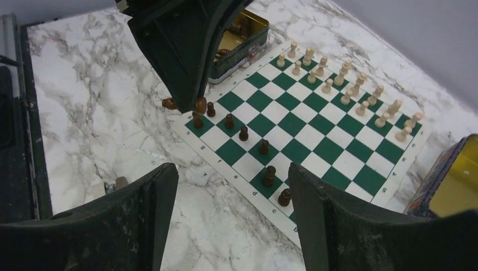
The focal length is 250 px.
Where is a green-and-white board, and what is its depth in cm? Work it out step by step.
Pixel: (315, 130)
Opposite edges: (242, 72), (385, 205)
Size in the image = sqrt((385 - 242)^2 + (205 - 72)^2) = 195 px
Physical size: about 33.5 cm
Depth = focal length * physical size / size in the image = 250 * 33.5 / 195 = 42.9 cm
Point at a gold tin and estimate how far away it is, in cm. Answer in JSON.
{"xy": [243, 32], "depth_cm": 54.5}
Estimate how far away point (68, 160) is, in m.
0.377
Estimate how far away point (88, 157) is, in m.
0.381
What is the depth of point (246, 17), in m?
0.522
